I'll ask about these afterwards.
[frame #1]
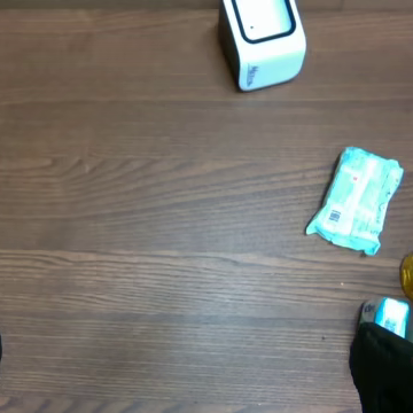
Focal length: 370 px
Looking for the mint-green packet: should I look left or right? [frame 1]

right

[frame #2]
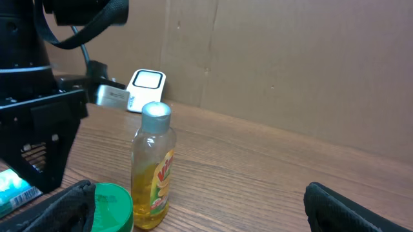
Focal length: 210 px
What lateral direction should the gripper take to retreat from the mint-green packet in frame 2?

right

